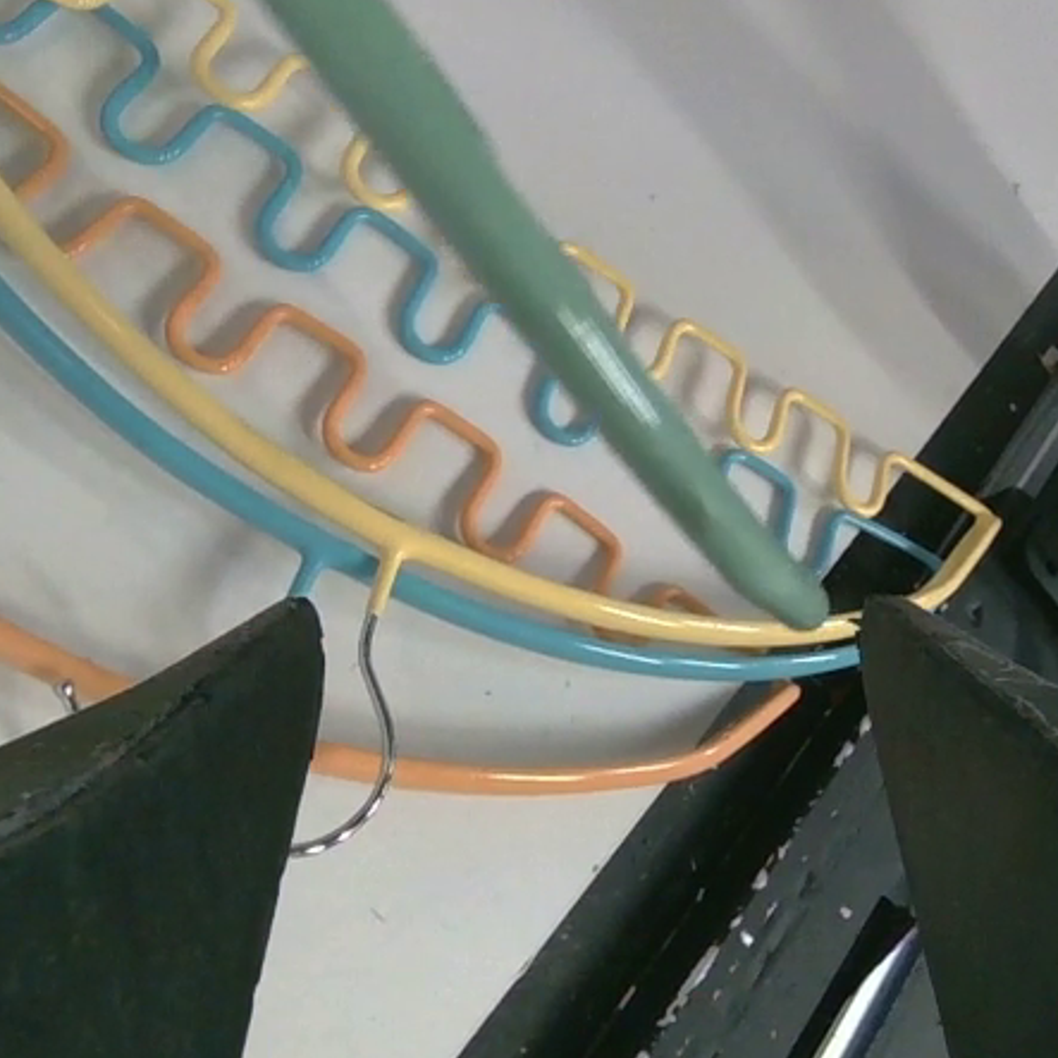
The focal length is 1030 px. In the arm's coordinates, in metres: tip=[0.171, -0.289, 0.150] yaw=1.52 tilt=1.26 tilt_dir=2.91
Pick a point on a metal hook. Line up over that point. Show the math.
Metal hook: at (340, 834)
Going straight down, the gripper lands at: (338, 726)
Offset right in the image ≈ 0.001 m
Offset up in the image ≈ -0.027 m
Image right, in the arm's axes = (cos(yaw), sin(yaw)) = (cos(1.52), sin(1.52)) = (0.051, 0.999)
Image up, in the arm's axes = (-sin(yaw), cos(yaw)) = (-0.999, 0.051)
Move = offset right × image right + offset up × image up = 0.001 × (0.051, 0.999) + (-0.027) × (-0.999, 0.051) = (0.027, 0.000) m
Goal = tip + move = (0.171, -0.289) + (0.027, 0.000) = (0.198, -0.289) m
Length of the move = √(0.027² + 0.000²) = 0.027 m
Lined up before moving (within 0.02 m)? 0.027 ≥ 0.02, so no
